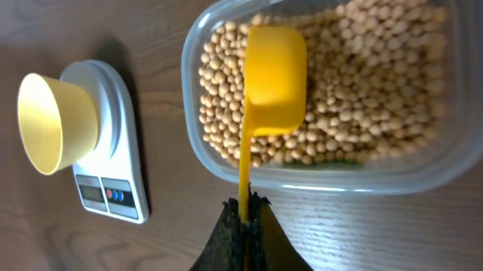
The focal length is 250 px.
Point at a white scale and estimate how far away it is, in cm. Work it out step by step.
Location: (108, 176)
Edges: (91, 60), (114, 217)
Size in pixels = √((114 - 91)² + (217 - 60)²) = 159 px
Real size ≈ 21.6 cm
Depth = focal length · real size / size in pixels = 250 · 21.6 / 159 = 34.0 cm
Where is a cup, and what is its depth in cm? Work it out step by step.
Location: (56, 109)
Edges: (51, 78), (66, 166)
Size in pixels = √((66 - 51)² + (166 - 78)²) = 89 px
Real size ≈ 9.9 cm
Depth = focal length · real size / size in pixels = 250 · 9.9 / 89 = 27.8 cm
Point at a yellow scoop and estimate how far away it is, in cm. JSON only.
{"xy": [275, 60], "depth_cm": 12.0}
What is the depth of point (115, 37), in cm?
32.5
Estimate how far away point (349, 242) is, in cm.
19.4
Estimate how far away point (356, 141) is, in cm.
14.0
